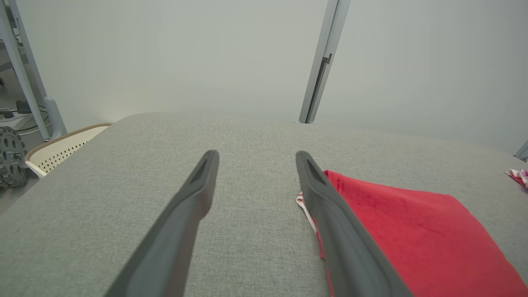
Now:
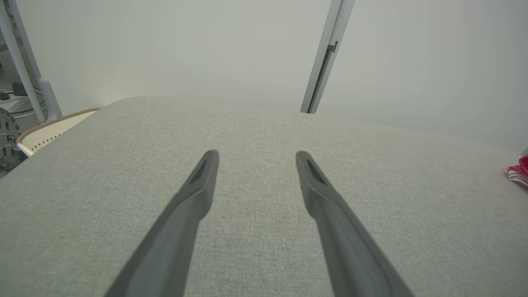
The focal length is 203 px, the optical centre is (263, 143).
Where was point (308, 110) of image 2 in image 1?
[306, 120]
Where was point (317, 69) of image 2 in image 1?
[314, 81]
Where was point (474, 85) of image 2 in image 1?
[465, 89]
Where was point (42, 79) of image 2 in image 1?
[47, 97]
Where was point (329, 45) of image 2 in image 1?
[323, 57]
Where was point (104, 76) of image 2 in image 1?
[108, 93]
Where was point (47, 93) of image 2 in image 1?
[52, 110]
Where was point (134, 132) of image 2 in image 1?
[144, 148]
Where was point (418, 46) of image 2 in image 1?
[408, 55]
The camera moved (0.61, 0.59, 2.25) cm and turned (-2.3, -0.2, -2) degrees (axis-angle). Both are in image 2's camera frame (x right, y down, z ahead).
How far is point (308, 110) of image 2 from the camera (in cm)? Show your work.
Match in image 1: (306, 120)
Lens distortion: small
With the camera's turn undone = (306, 120) rotated by (2.3, 0.2, 2) degrees = (308, 113)
Disparity in y = 113 − 110 = 3 px, too small to triangulate
Depth by eye ≈ 82.5 cm
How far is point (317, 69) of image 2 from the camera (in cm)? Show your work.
Match in image 1: (314, 81)
Lens distortion: small
With the camera's turn undone = (314, 81) rotated by (2.3, 0.2, 2) degrees = (318, 74)
Disparity in y = 74 − 69 = 5 px, too small to triangulate
Depth by eye ≈ 70.9 cm
